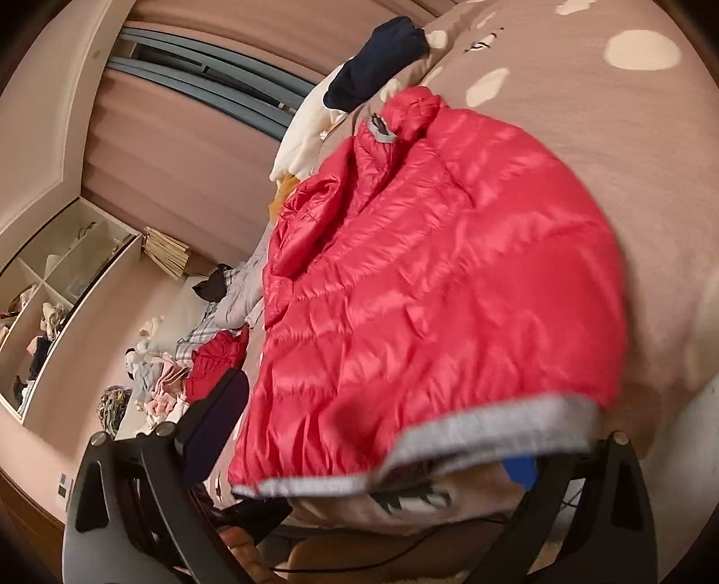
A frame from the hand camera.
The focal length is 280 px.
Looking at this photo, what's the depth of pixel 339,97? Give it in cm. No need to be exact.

60cm.

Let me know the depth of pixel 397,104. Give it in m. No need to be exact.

0.31m.

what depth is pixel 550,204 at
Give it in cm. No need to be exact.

8cm.

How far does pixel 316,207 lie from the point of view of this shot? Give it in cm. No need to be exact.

30cm.

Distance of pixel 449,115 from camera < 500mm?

Yes.

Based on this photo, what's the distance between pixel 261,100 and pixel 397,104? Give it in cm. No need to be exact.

135cm.

